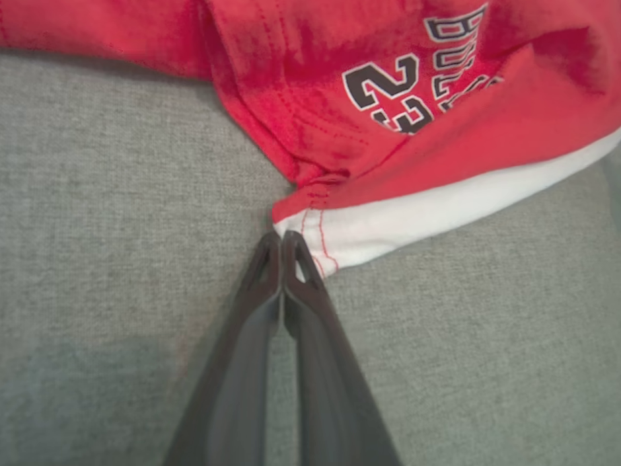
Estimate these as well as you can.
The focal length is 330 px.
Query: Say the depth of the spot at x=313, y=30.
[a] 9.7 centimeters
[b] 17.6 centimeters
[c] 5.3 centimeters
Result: a
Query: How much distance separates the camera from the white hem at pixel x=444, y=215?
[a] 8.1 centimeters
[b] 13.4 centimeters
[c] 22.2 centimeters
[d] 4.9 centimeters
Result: b
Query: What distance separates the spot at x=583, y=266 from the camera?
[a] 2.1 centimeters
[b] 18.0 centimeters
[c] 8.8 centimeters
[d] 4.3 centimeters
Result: b
